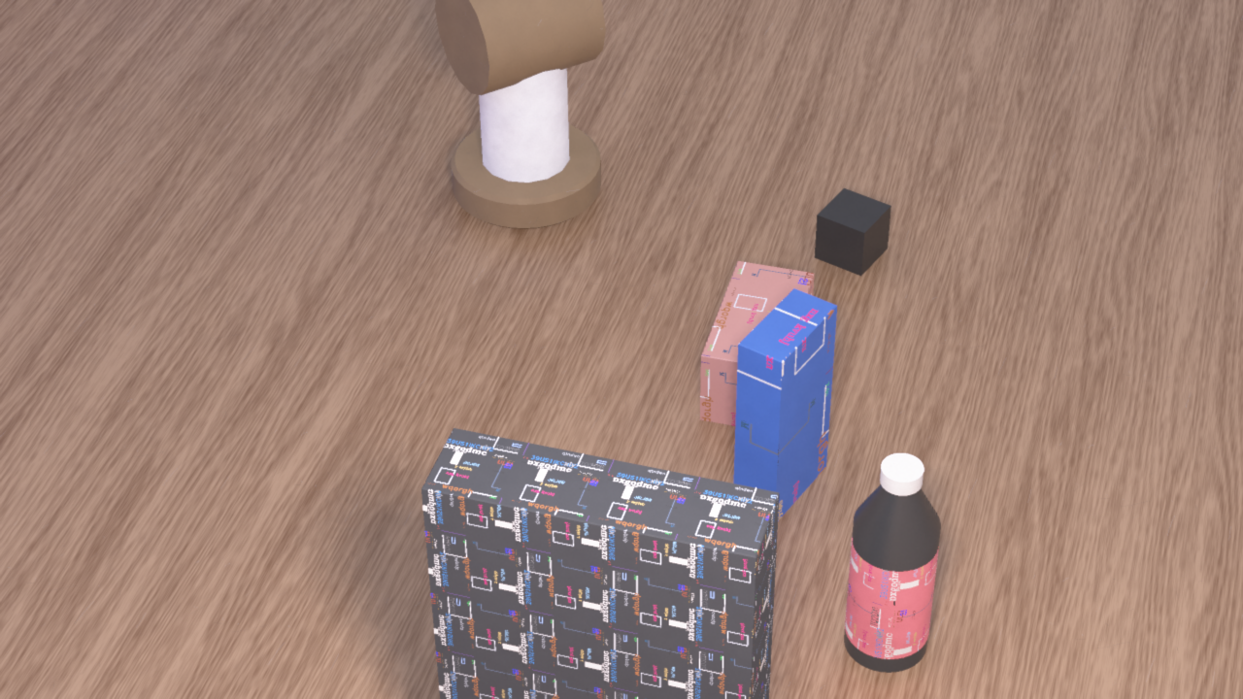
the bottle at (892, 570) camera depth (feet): 5.3
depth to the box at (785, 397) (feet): 5.7
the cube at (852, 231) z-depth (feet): 6.6
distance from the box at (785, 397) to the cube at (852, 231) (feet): 1.1
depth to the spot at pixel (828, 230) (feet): 6.7
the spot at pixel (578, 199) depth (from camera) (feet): 6.9
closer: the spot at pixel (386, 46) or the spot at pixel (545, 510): spot at pixel (545, 510)
